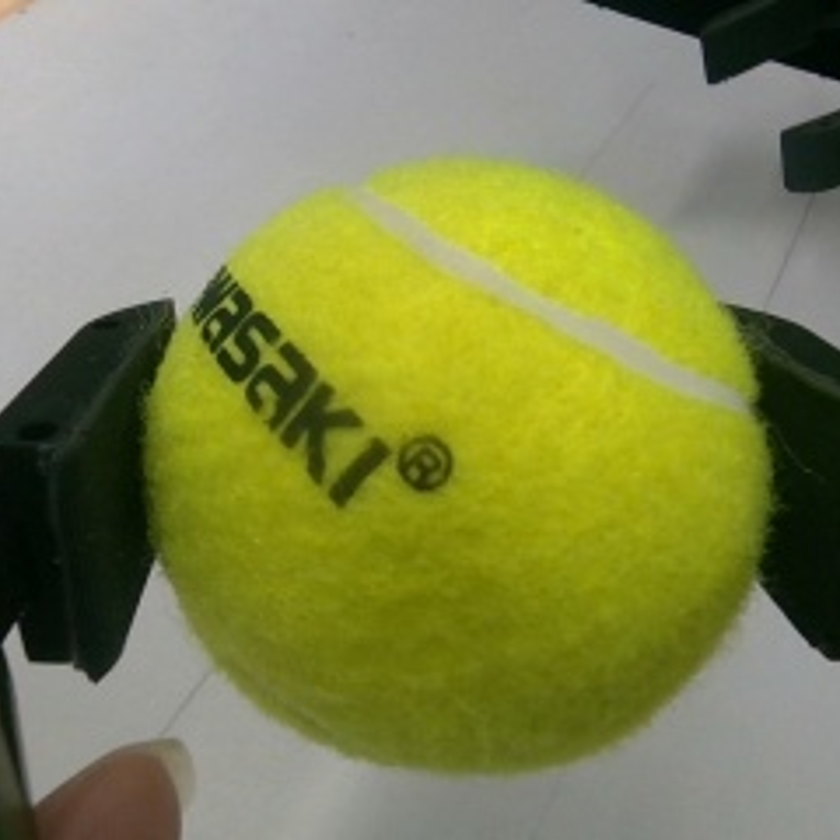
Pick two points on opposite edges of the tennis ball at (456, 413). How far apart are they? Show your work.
True size ≈ 5.3 cm
Endpoints: (456, 162), (456, 771)
Size in pixels = 771 − 162 = 609 px
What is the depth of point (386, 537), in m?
0.054
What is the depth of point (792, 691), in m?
0.212
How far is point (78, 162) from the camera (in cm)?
32.7
